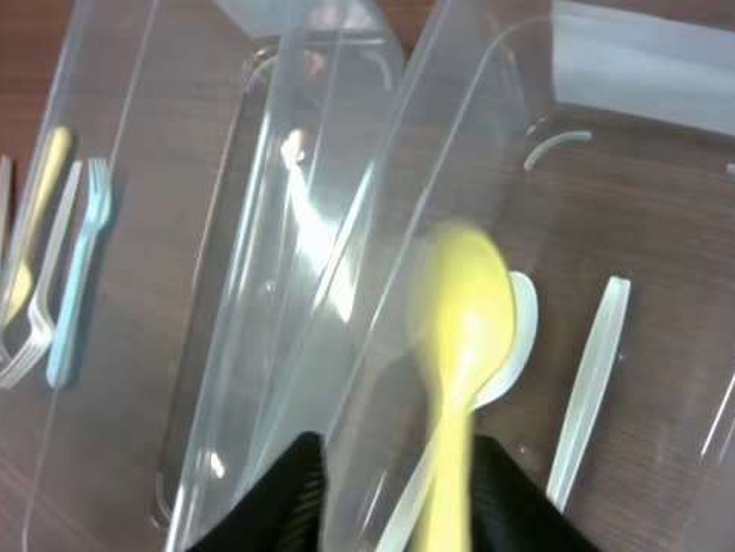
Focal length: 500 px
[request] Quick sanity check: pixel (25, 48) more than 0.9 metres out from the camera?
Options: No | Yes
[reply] No
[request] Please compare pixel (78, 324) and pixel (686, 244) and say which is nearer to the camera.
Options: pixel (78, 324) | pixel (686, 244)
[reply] pixel (686, 244)
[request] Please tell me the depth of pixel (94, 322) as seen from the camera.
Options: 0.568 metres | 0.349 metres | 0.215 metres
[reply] 0.349 metres
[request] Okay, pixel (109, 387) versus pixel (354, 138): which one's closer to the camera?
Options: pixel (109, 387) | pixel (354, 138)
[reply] pixel (354, 138)
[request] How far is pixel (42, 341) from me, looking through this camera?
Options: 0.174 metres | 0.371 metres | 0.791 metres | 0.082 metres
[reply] 0.371 metres
